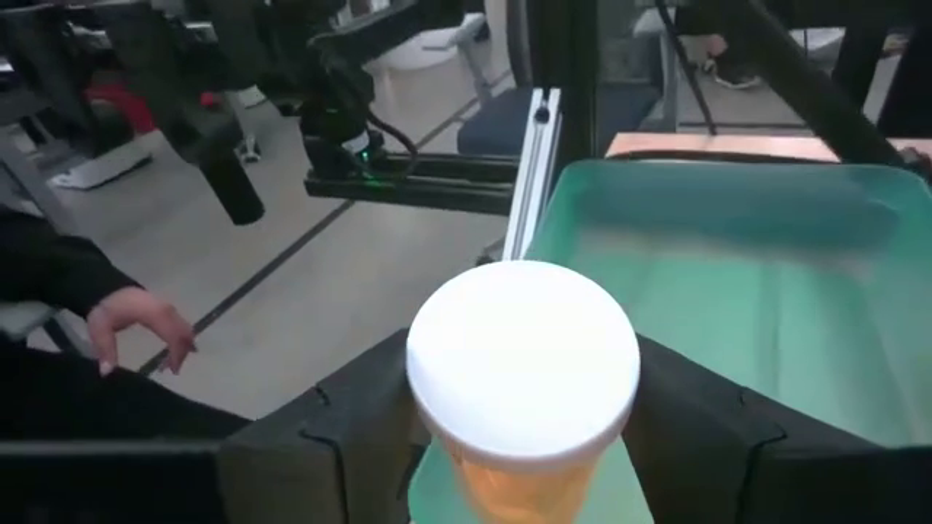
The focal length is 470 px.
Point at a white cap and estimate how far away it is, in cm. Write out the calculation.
Location: (523, 357)
Opposite edges: (408, 366), (638, 366)
Size in the image = 638 − 408 = 230 px
True size ≈ 4.1 cm
Distance from the camera = focal length × true size / size in the image = 470 × 4.1 / 230 = 8.4 cm
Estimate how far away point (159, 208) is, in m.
2.46
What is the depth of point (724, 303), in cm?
28.2
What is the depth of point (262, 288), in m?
1.73
